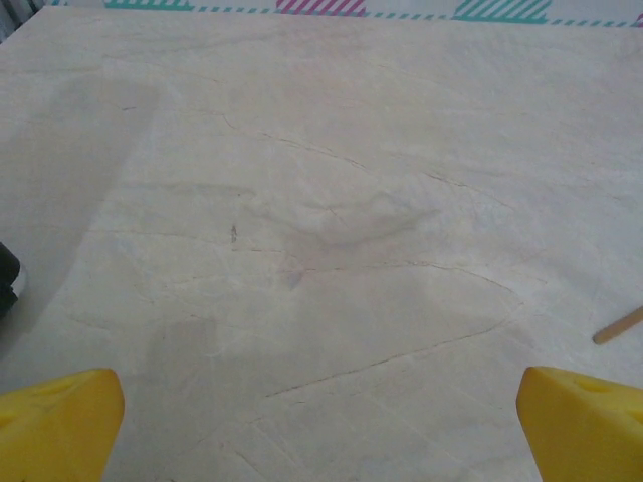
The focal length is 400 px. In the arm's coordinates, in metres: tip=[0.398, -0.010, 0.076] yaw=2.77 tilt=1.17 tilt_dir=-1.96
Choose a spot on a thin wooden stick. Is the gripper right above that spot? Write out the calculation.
Thin wooden stick: pixel (610, 331)
Spot straight below the gripper: (312, 452)
Error right in the picture ~ 0.127 m
Error up in the picture ~ 0.045 m
Picture right, in the arm's axes = (cos(yaw), sin(yaw)) = (cos(2.77), sin(2.77)) = (-0.932, 0.363)
Picture up, in the arm's axes = (-sin(yaw), cos(yaw)) = (-0.363, -0.932)
Move = error right * picture right + error up * picture up = 0.127 * (-0.932, 0.363) + 0.045 * (-0.363, -0.932) = (-0.135, 0.004) m
Target = tip + move = (0.398, -0.010) + (-0.135, 0.004) = (0.263, -0.006) m
Distance to move = sqrt((-0.135)**2 + 0.004**2) = 0.135 m
Lined up (within 0.02 m)? 0.135 >= 0.02, so no
